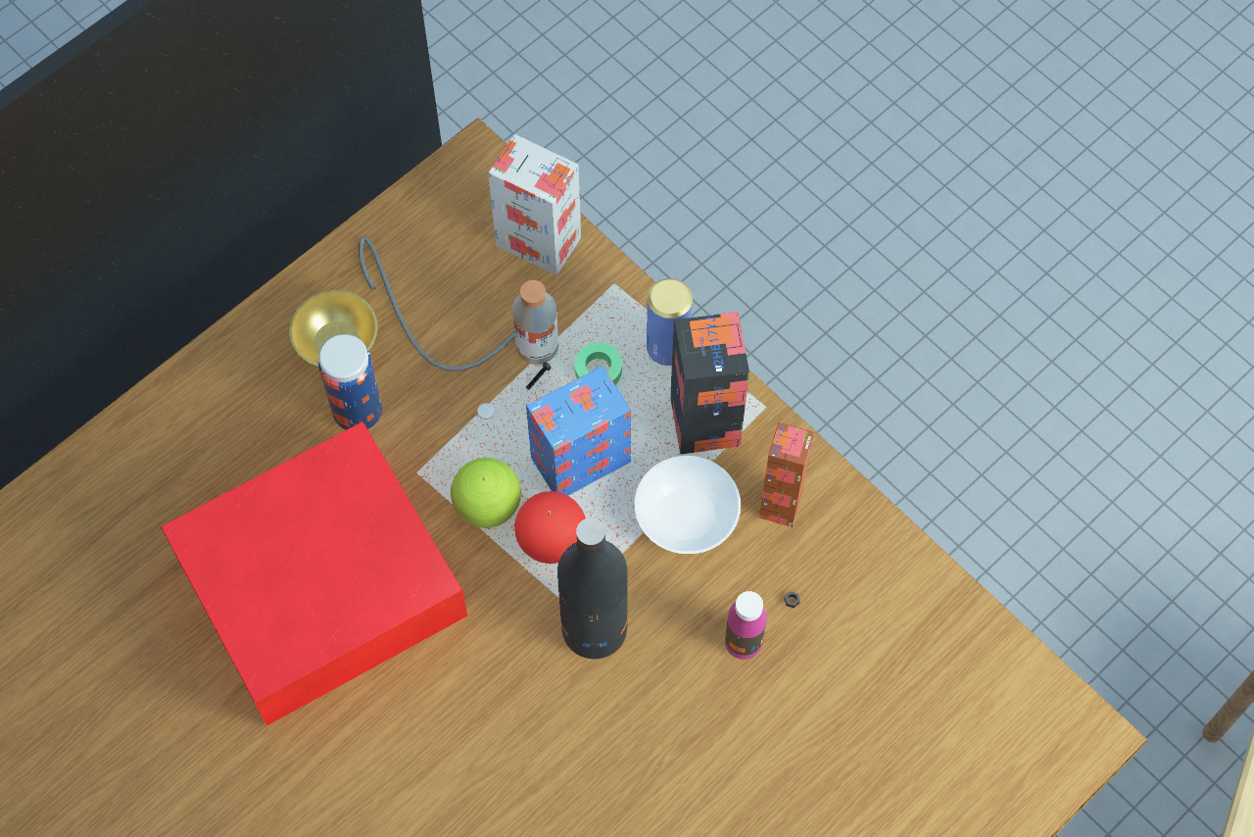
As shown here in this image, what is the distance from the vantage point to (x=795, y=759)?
240.6cm

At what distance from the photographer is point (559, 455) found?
2421 mm

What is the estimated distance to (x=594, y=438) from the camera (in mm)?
2434

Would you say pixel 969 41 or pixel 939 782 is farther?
pixel 969 41

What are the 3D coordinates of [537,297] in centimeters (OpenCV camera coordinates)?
(-10.5, -14.1, 249.2)

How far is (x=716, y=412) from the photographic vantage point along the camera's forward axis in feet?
8.09

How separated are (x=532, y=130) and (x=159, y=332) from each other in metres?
1.01

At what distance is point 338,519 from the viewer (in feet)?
7.97

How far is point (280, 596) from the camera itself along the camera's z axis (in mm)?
2392

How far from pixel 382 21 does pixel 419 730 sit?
2.881 ft

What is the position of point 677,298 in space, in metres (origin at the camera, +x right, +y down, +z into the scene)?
(0.059, -0.141, 2.499)

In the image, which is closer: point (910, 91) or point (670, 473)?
point (670, 473)

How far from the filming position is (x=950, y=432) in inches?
132.64

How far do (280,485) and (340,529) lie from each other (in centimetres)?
9.0

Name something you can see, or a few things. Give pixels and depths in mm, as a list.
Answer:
- box (785,473): 2392 mm

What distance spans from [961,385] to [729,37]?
755 mm

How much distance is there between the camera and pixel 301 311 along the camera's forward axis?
260.6 cm

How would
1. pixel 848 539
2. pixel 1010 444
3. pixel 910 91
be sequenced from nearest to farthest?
pixel 848 539 < pixel 1010 444 < pixel 910 91
